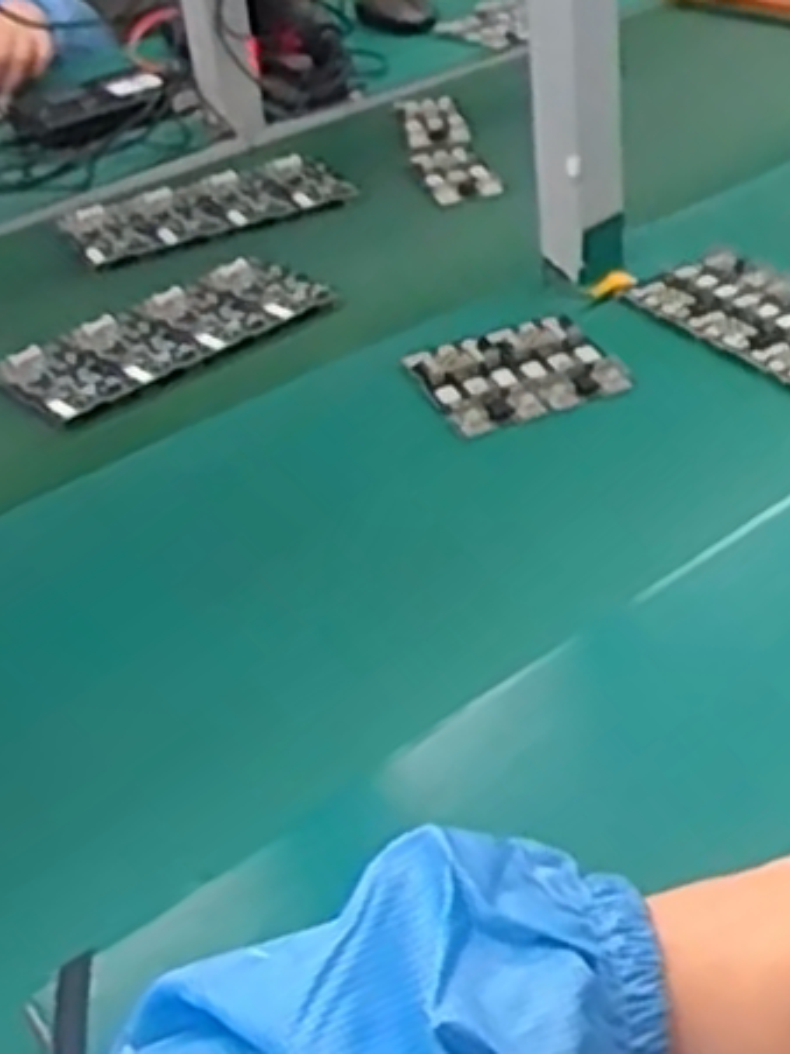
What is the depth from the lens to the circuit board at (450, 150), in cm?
124.9
